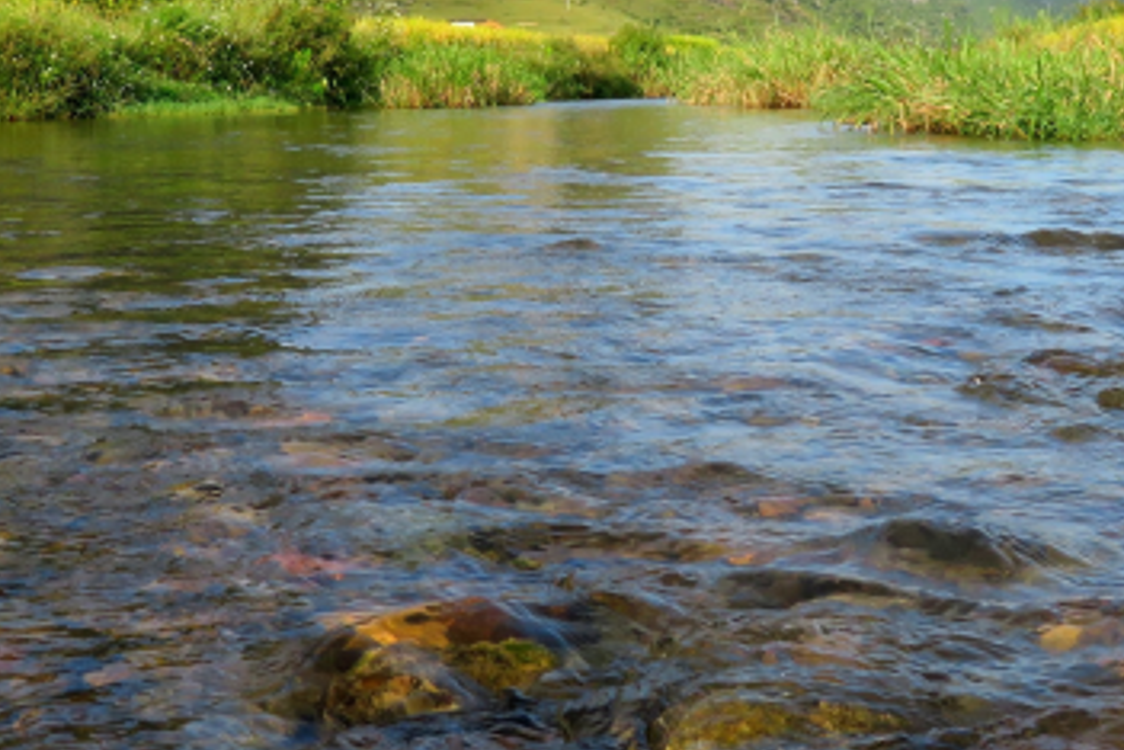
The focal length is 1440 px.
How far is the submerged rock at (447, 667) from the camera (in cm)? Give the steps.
Edges: (294, 689), (569, 644)
Actual size ≈ 37.6 cm
Size in the image = √((569 - 294)² + (689 - 644)²) = 279 px
Depth = focal length · actual size / size in the image = 1440 · 37.6 / 279 = 194.1 cm
